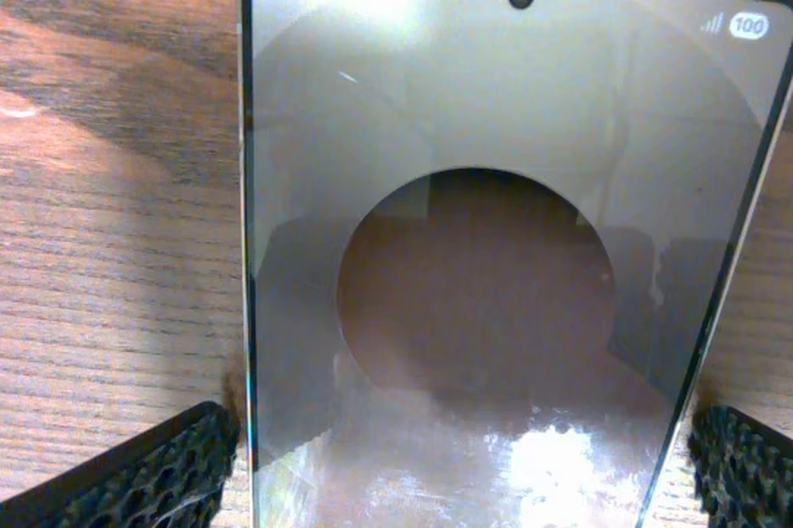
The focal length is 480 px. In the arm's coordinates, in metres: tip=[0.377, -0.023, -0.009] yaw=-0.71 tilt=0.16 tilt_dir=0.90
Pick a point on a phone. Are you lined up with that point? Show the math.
Phone: pixel (508, 148)
Going straight down, the gripper lands at: (462, 433)
Offset right in the image ≈ 0.006 m
Offset up in the image ≈ 0.056 m
Image right, in the arm's axes = (cos(yaw), sin(yaw)) = (cos(-0.71), sin(-0.71)) = (0.758, -0.652)
Image up, in the arm's axes = (-sin(yaw), cos(yaw)) = (0.652, 0.758)
Move = offset right · image right + offset up · image up = 0.006 · (0.758, -0.652) + 0.056 · (0.652, 0.758) = (0.041, 0.039) m
Target = tip + move = (0.377, -0.023) + (0.041, 0.039) = (0.418, 0.016) m
Distance to move = √(0.041² + 0.039²) = 0.057 m
Lined up (within 0.02 m)? 0.057 ≥ 0.02, so no
